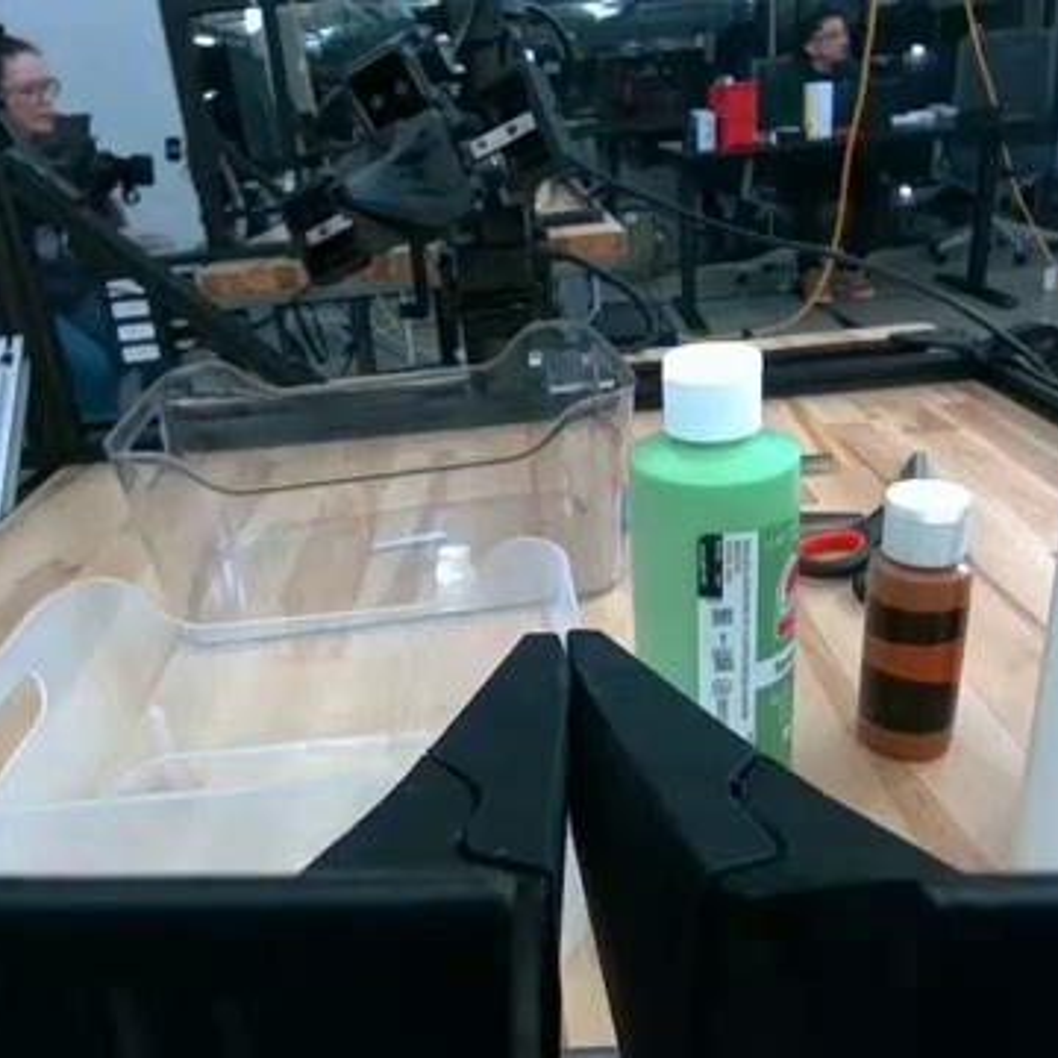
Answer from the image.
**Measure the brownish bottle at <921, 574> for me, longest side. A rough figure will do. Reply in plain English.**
I'd put the brownish bottle at <921, 574> at 10 cm.

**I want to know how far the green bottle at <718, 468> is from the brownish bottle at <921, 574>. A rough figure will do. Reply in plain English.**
Somewhere around 11 cm.

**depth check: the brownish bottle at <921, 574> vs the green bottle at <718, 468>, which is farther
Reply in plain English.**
The brownish bottle.

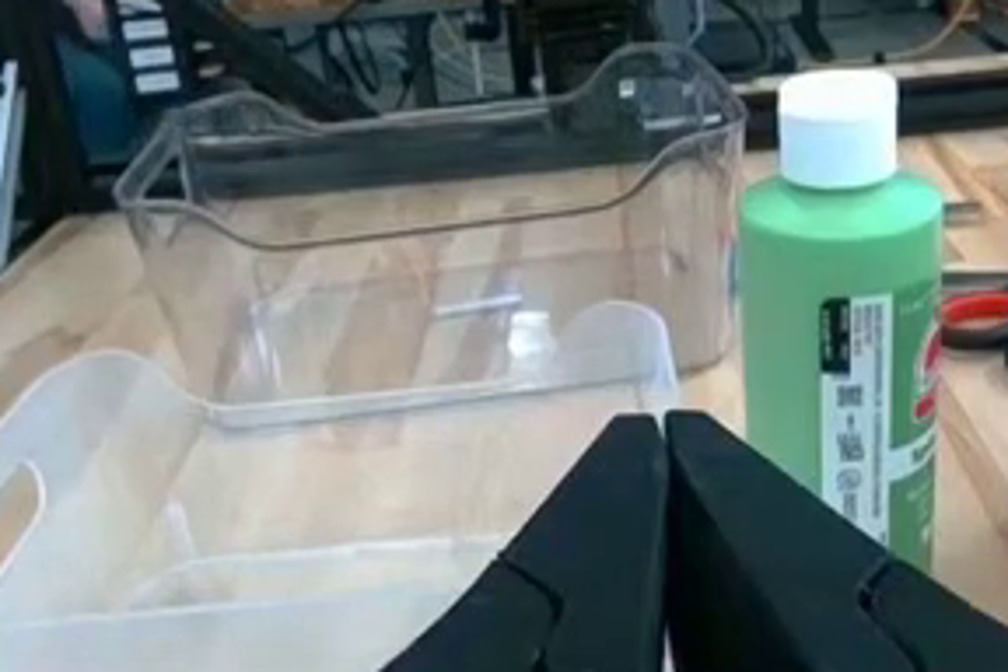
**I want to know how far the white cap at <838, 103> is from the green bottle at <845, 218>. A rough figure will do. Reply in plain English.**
Somewhere around 3 cm.

